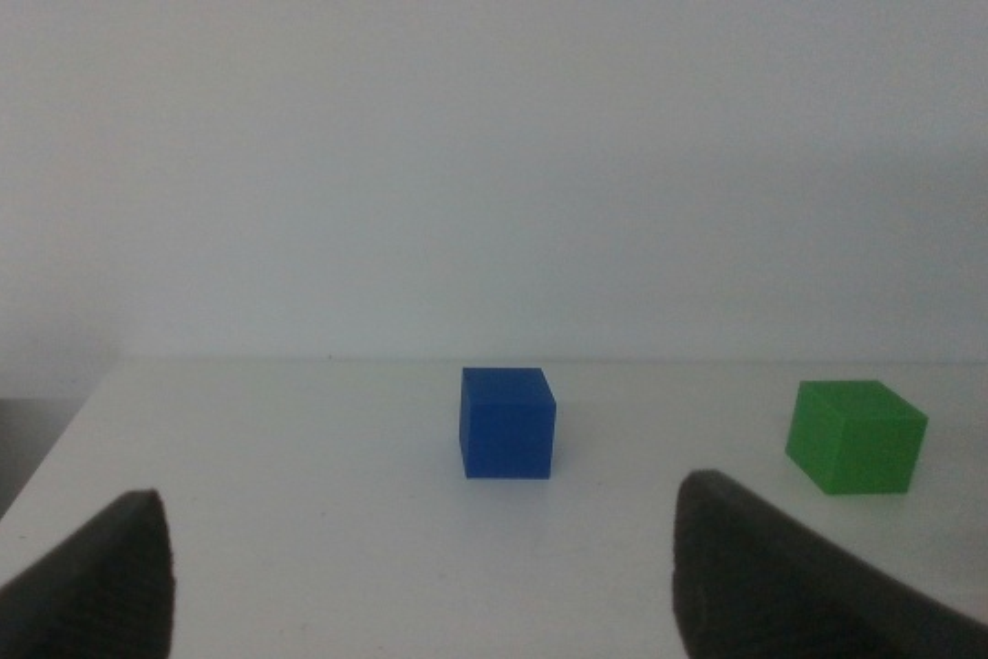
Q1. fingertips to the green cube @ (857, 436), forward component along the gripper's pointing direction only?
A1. 31.1 centimetres

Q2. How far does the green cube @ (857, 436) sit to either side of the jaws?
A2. right 25.3 centimetres

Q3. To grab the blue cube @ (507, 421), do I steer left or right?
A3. right

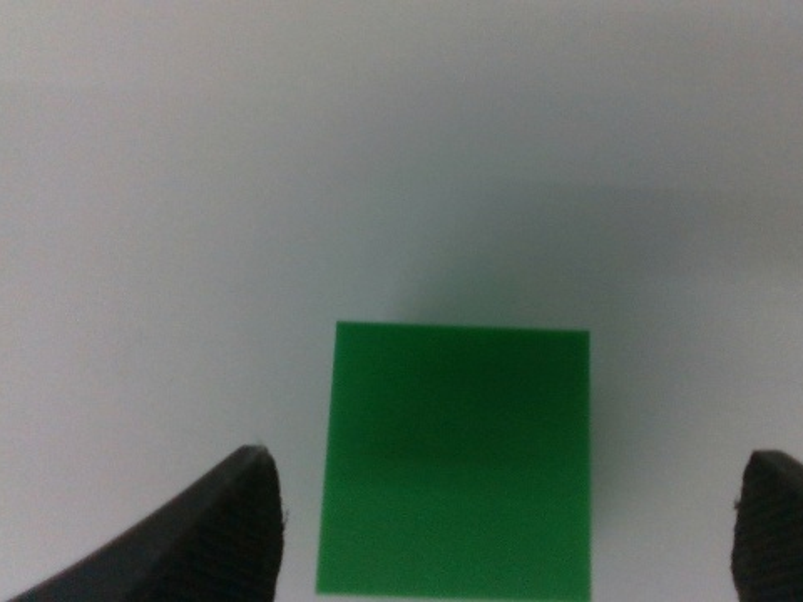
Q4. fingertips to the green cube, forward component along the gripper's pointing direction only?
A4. 2.3 centimetres

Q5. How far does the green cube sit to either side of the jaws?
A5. left 0.7 centimetres

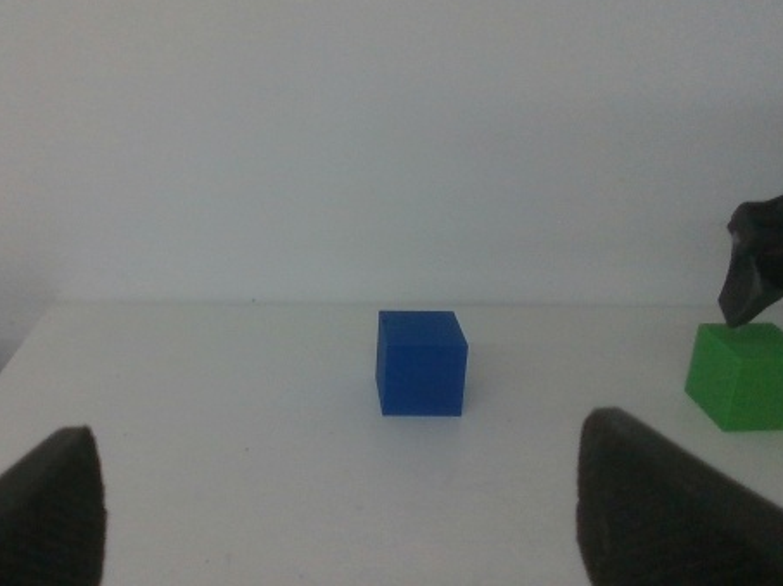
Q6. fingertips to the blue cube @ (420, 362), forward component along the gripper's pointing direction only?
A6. 32.8 centimetres

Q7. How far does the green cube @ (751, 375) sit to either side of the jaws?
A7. right 25.2 centimetres

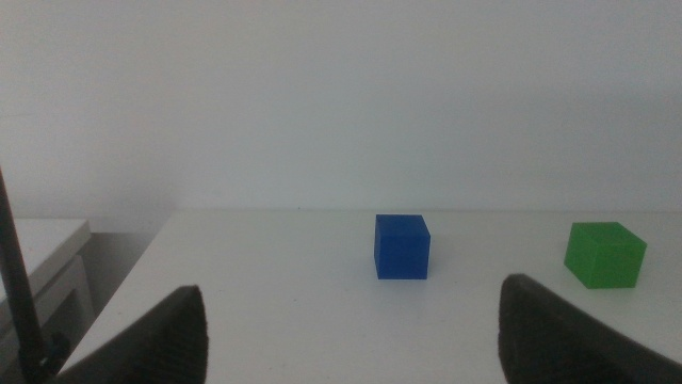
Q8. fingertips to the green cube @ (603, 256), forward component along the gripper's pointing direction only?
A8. 31.1 centimetres

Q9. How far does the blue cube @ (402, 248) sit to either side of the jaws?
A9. right 5.8 centimetres

